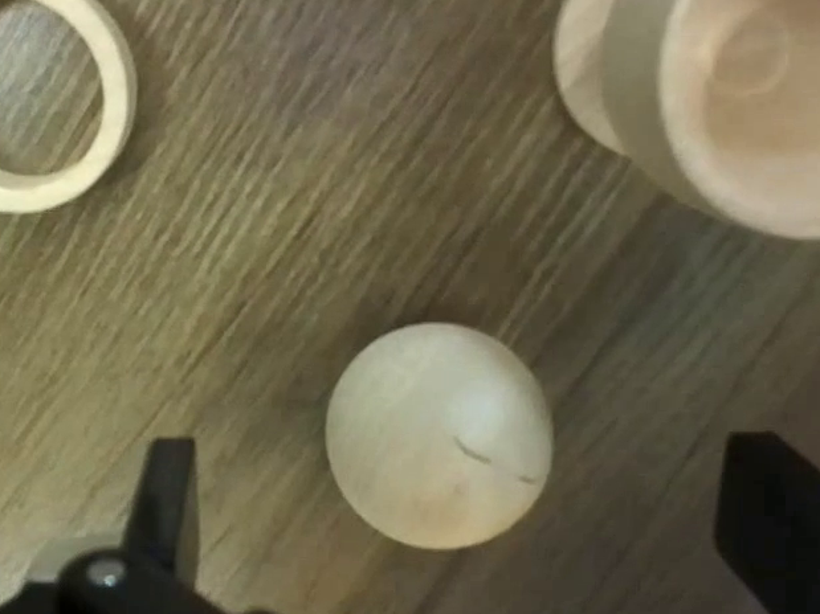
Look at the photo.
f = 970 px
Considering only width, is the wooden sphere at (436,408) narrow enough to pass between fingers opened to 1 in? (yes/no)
no
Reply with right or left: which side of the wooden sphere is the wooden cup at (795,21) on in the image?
right
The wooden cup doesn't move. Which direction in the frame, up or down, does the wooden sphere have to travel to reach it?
up
